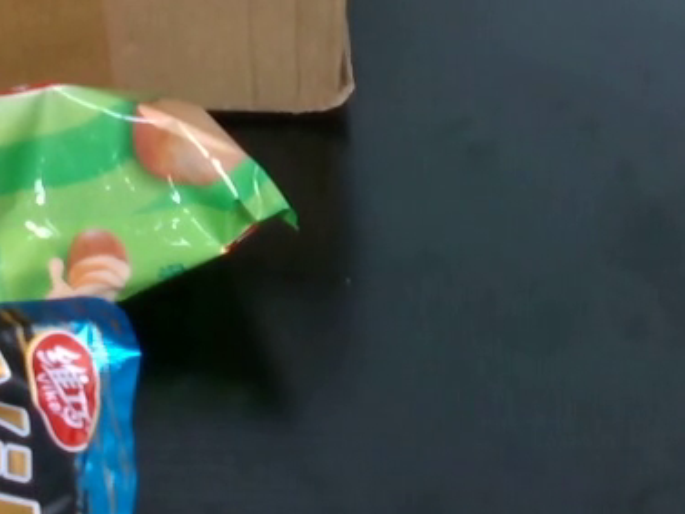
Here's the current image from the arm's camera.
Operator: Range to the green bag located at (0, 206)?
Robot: 0.373 m.
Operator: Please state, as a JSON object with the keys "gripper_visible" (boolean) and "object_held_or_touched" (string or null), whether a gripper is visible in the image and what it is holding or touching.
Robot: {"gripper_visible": false, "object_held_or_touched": null}
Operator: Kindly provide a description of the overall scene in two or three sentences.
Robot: Several items are gathered along the left side of a dark, mostly empty surface. A brown cardboard object is at the upper left, with a shiny green package below it and a blue and black package bearing a red oval logo at the lower left. All three items are cut off by the edges of the image.
